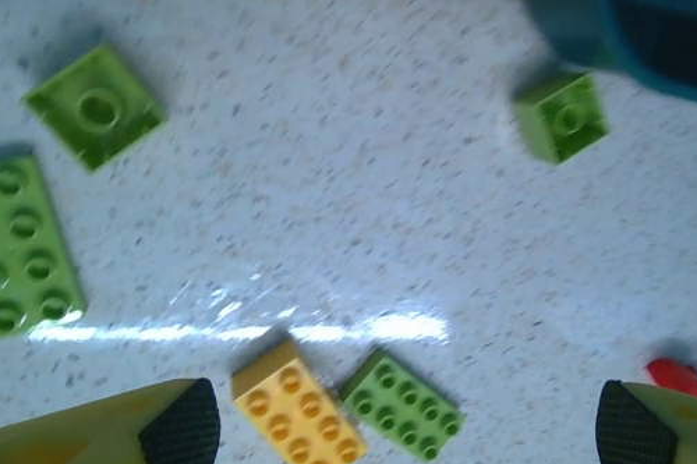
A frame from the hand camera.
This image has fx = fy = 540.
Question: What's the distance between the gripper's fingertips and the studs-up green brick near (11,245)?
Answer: The straight-line distance between the gripper tips and the studs-up green brick near (11,245) is 17.2 cm.

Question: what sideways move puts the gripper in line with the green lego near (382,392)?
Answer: Measured sideways from the fingers, the position of the green lego near (382,392) is 1.2 cm to the left.

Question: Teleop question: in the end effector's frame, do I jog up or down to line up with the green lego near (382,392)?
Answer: To aim directly at the green lego near (382,392), the end effector must shift, in its own frame, down.

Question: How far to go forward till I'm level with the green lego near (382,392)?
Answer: The green lego near (382,392) lies ahead of the gripper tips, along the gripper axis, by 12.4 cm.

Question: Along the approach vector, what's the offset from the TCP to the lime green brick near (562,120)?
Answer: Projected onto the approach axis, the distance from the fingertips to the lime green brick near (562,120) comes to 17.2 cm.

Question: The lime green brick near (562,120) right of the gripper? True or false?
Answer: true

